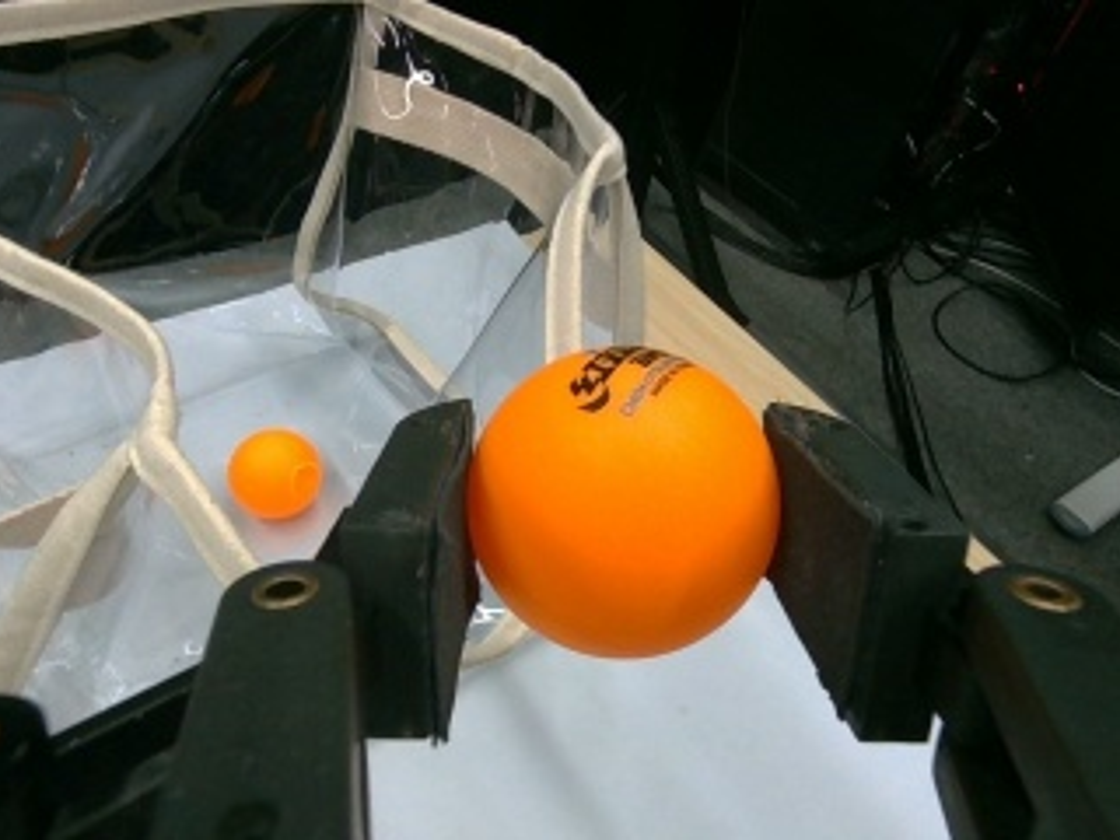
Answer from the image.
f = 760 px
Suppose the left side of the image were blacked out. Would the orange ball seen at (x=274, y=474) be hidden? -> yes
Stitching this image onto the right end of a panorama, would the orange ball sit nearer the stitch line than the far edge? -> yes
